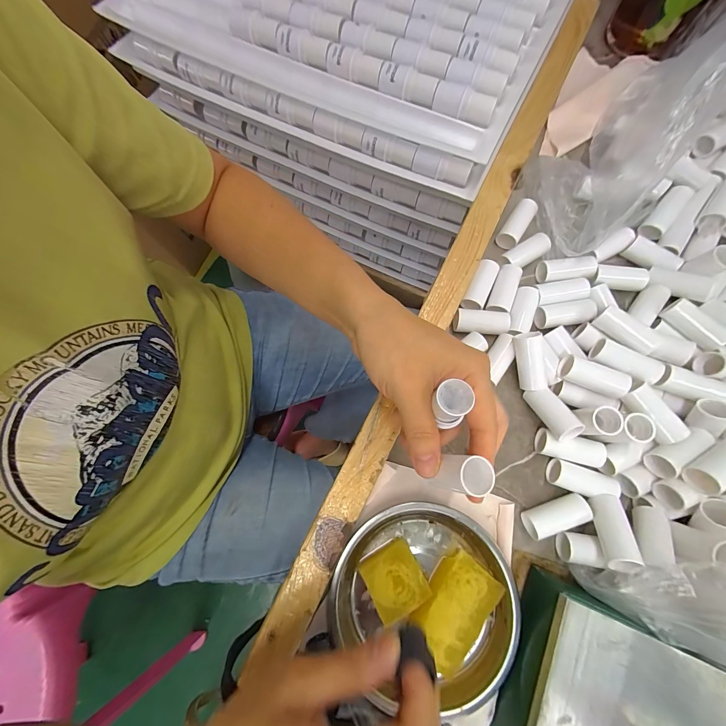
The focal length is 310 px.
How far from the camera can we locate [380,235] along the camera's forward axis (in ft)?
1.47

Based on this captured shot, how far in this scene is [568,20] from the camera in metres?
0.35

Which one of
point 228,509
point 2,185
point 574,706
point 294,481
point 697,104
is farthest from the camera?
point 294,481

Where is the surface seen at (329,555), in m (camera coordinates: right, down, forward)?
(-0.024, 0.142, 0.229)

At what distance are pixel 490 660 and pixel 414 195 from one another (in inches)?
16.71

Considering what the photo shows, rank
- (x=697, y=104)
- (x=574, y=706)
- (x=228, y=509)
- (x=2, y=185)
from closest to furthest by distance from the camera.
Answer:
(x=2, y=185)
(x=574, y=706)
(x=697, y=104)
(x=228, y=509)

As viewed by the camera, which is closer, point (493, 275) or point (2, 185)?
point (2, 185)

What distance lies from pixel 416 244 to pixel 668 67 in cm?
27.1

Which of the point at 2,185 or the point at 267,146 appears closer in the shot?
the point at 2,185

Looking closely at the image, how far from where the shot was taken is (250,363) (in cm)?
39.2

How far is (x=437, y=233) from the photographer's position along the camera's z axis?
0.40 metres

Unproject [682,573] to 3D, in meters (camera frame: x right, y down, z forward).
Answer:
(0.201, 0.133, 0.196)

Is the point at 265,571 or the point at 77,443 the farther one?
the point at 265,571

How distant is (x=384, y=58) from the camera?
0.30 m

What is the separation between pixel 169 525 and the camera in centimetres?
31.9

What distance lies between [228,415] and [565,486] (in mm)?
320

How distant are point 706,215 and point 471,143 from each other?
220mm

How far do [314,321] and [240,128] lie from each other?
9.97 inches

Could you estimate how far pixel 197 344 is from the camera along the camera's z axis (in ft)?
1.07

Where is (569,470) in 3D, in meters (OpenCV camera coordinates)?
(0.164, 0.085, 0.247)

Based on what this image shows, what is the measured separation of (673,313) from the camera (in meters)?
0.26

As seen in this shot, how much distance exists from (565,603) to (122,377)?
0.33 m

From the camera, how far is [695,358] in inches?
10.42
